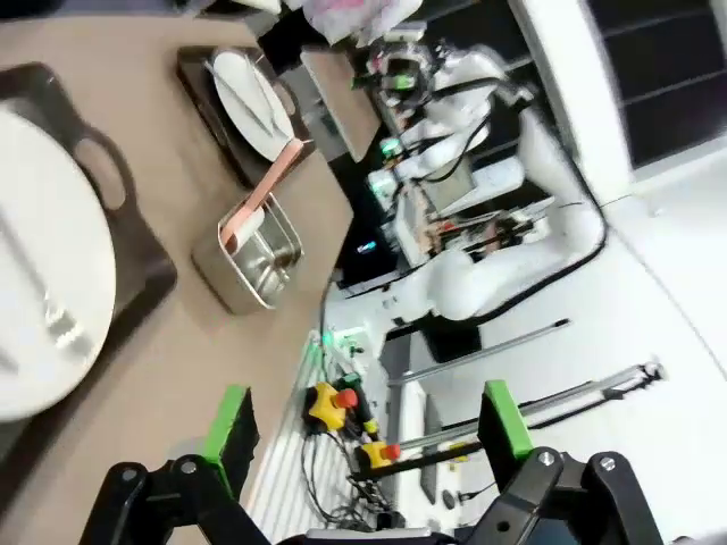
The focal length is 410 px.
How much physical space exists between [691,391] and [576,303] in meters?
1.424

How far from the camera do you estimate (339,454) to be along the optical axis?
2.863 ft

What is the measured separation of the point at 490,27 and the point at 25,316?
4728mm

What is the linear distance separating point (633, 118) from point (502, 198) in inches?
74.02

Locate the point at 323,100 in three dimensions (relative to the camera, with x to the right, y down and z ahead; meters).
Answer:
(-0.184, -0.841, 1.814)

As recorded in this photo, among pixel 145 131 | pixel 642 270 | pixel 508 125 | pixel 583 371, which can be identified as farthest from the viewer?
pixel 508 125

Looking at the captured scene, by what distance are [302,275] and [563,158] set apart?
1.978ft

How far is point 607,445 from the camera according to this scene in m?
2.191

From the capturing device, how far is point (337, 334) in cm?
104.4

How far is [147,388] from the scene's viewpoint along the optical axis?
0.342 metres

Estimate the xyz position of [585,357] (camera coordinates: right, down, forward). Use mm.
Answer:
(1735, 606, 2845)

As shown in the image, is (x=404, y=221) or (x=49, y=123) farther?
(x=404, y=221)

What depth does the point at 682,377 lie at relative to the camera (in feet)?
7.064

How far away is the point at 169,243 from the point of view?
17.27 inches

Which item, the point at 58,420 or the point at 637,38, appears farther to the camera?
the point at 637,38

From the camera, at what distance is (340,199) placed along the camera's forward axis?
1060mm

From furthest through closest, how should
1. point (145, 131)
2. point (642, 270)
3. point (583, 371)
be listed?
point (642, 270) → point (583, 371) → point (145, 131)

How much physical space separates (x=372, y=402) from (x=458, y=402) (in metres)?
2.293

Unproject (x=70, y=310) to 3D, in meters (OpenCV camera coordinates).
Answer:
(-0.240, 0.026, 0.280)

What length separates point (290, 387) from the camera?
55.7cm

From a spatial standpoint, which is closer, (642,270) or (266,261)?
(266,261)

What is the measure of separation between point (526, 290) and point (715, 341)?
251.2 centimetres

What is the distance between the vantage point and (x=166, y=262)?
16.39 inches
